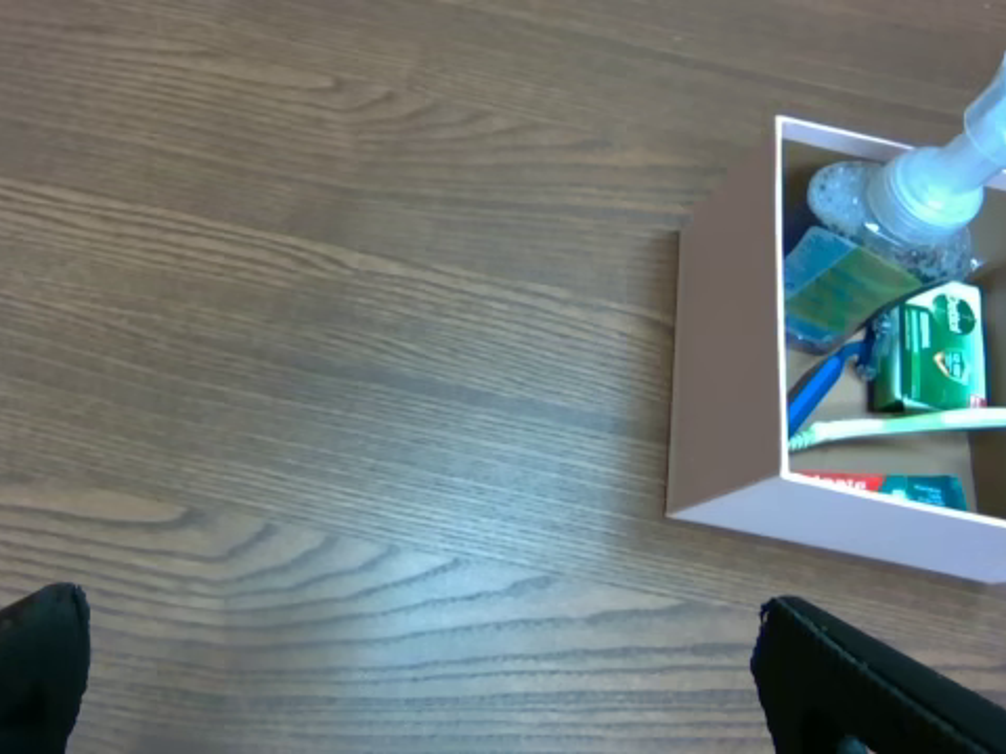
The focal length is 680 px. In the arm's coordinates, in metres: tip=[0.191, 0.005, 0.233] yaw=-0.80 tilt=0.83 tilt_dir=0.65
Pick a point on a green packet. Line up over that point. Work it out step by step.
Green packet: pixel (931, 336)
Where the gripper would land: (352, 634)
Gap right in the image ~ 0.318 m
Gap up in the image ~ 0.162 m
Image right, in the arm's axes = (cos(yaw), sin(yaw)) = (cos(-0.80), sin(-0.80)) = (0.697, -0.717)
Image up, in the arm's axes = (-sin(yaw), cos(yaw)) = (0.717, 0.697)
Move = gap right * image right + gap up * image up = 0.318 * (0.697, -0.717) + 0.162 * (0.717, 0.697) = (0.338, -0.115) m
Goal = tip + move = (0.191, 0.005) + (0.338, -0.115) = (0.529, -0.110) m
Length of the move = sqrt(0.338**2 + (-0.115)**2) = 0.357 m
Lined up already (within 0.02 m)? 0.357 >= 0.02, so no
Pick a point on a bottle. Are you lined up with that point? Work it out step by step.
Bottle: pixel (883, 248)
Where the gripper would land: (352, 634)
Gap right in the image ~ 0.231 m
Gap up in the image ~ 0.169 m
Image right, in the arm's axes = (cos(yaw), sin(yaw)) = (cos(-0.80), sin(-0.80)) = (0.697, -0.717)
Image up, in the arm's axes = (-sin(yaw), cos(yaw)) = (0.717, 0.697)
Move = gap right * image right + gap up * image up = 0.231 * (0.697, -0.717) + 0.169 * (0.717, 0.697) = (0.282, -0.048) m
Goal = tip + move = (0.191, 0.005) + (0.282, -0.048) = (0.473, -0.043) m
Length of the move = sqrt(0.282**2 + (-0.048)**2) = 0.286 m
Lined up (within 0.02 m)? 0.286 >= 0.02, so no
